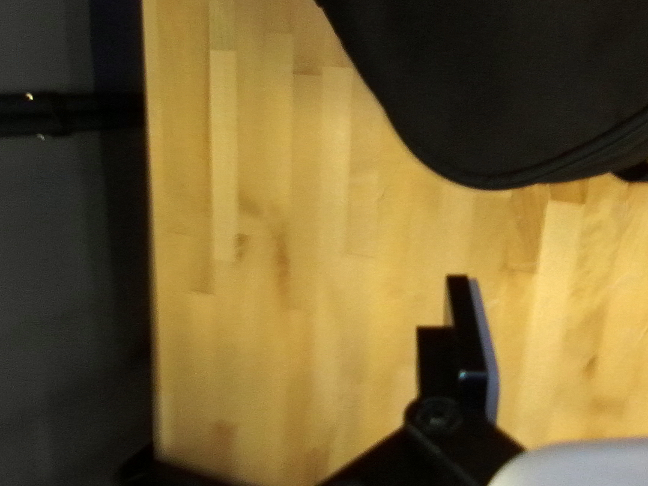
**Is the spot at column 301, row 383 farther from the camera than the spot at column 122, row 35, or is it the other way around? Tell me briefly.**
The spot at column 122, row 35 is the farther one.

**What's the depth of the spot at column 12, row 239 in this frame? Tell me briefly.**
It's about 69.8 centimeters away.

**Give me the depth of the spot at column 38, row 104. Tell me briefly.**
Close to 69.5 centimeters.

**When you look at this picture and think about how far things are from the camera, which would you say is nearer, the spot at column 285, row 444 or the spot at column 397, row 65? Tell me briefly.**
Going with the spot at column 397, row 65.

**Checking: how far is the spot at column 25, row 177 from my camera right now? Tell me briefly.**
Its depth is about 69.9 centimeters.

